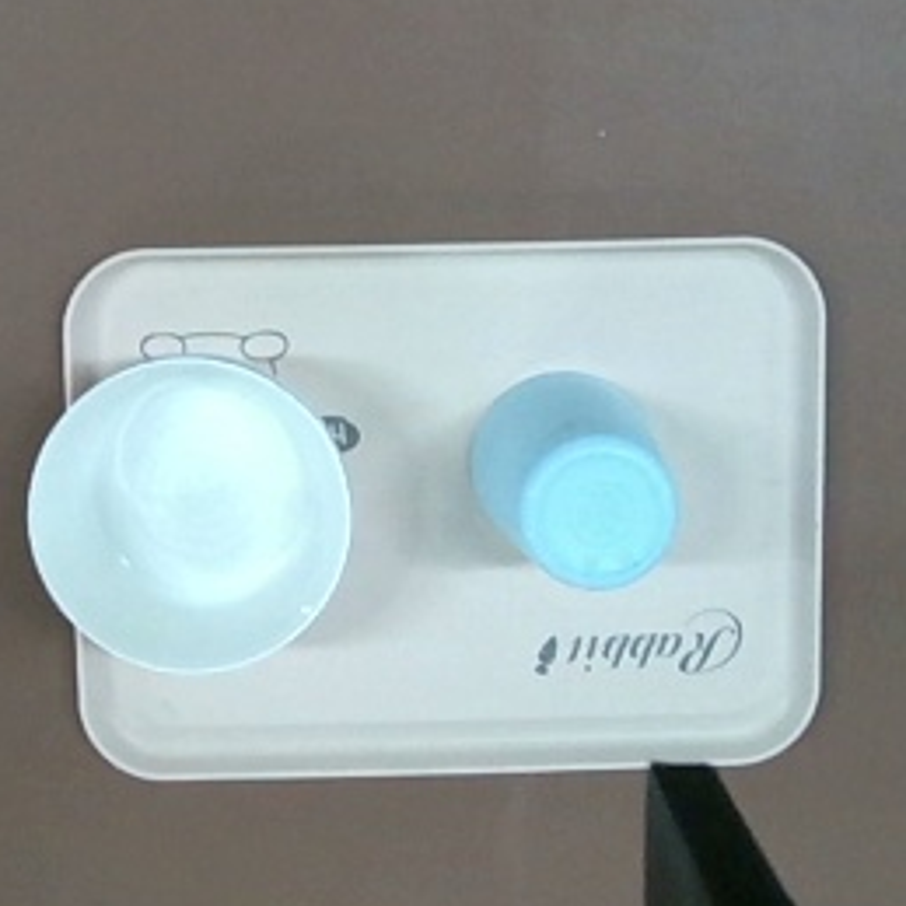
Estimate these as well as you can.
<question>For the white bowl located at (190, 484) to be deleted by the crop, which half of the frame should be trimmed off, left or right?</question>
<answer>Left</answer>
<question>If the camera were level and pointing due north, would the white bowl located at (190, 484) be toward the east or west?</question>
<answer>West</answer>
